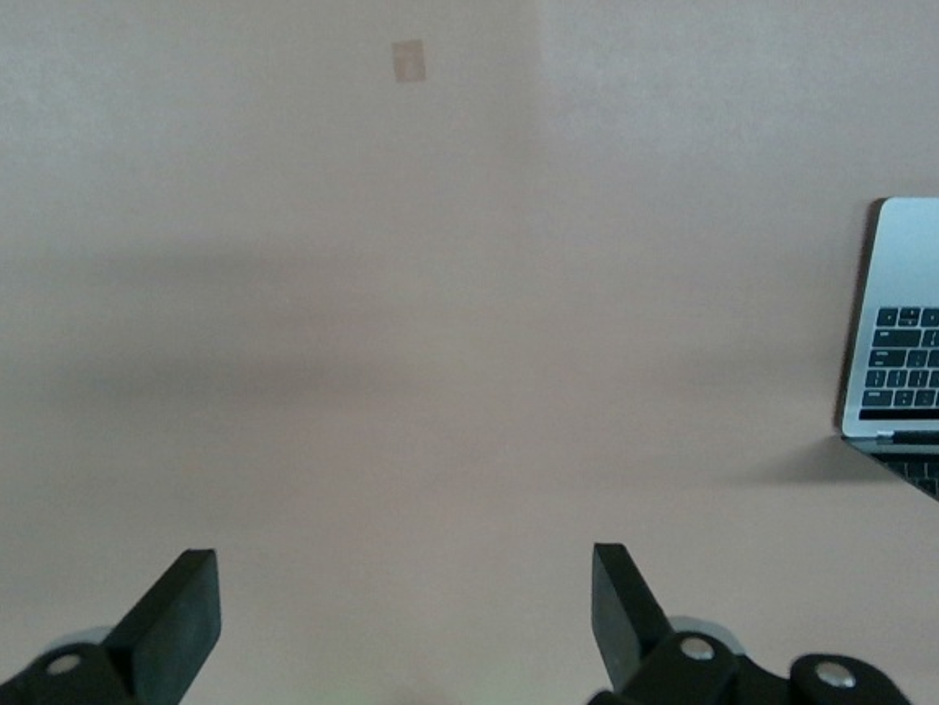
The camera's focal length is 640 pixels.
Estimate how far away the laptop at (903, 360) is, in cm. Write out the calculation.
Physical size ≈ 22.6 cm
Endpoints: (903, 198), (903, 476)
Apparent size = 476 − 198 = 278 px
Depth = focal length × physical size / apparent size = 640 × 22.6 / 278 = 52.0 cm
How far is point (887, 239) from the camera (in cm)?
51.5
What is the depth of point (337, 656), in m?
0.620
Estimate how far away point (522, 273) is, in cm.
52.5
